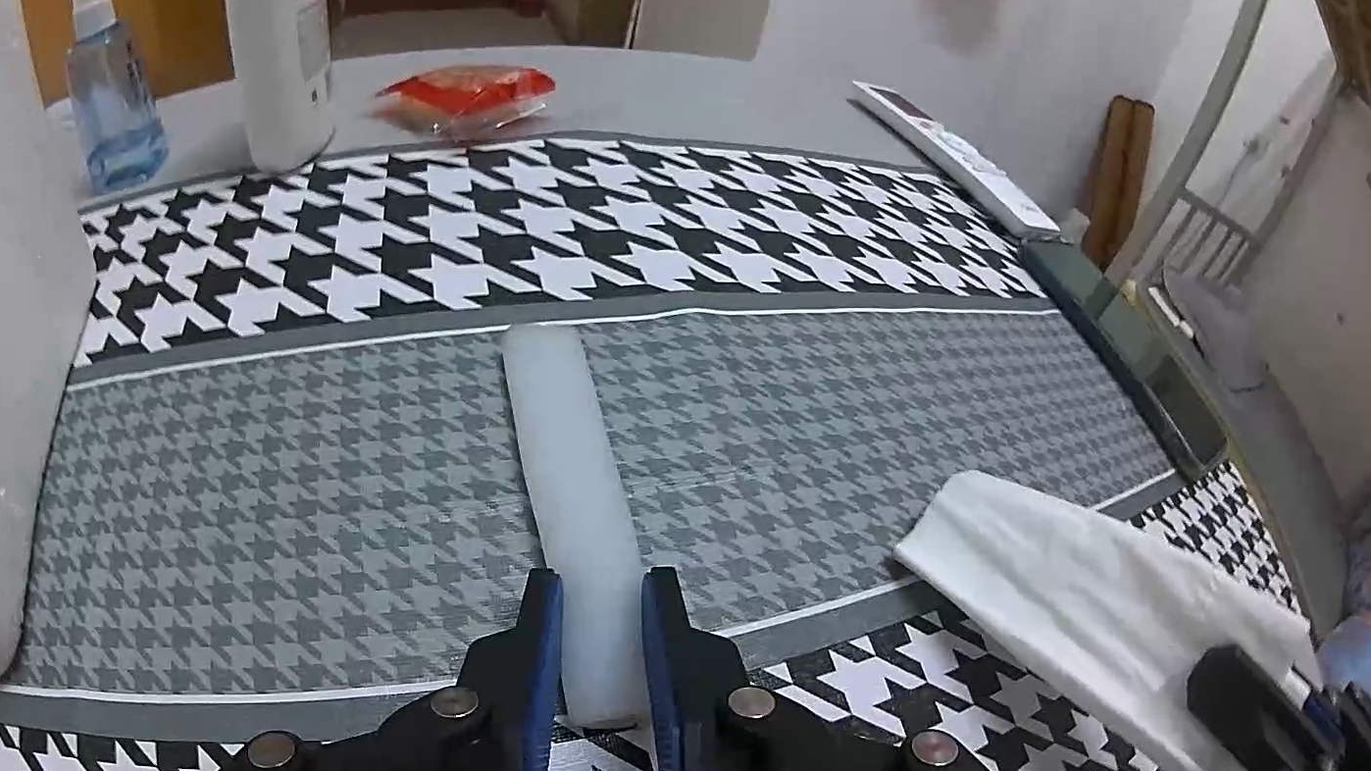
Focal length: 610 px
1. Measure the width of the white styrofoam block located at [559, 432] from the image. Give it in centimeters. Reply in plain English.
The white styrofoam block located at [559, 432] is approximately 2.2 cm in width.
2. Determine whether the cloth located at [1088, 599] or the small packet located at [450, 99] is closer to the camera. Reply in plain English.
Measured from the camera, the closer of the cloth located at [1088, 599] and the small packet located at [450, 99] is the cloth.
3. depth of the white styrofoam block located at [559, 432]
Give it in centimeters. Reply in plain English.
The depth of the white styrofoam block located at [559, 432] is 15.5 cm.
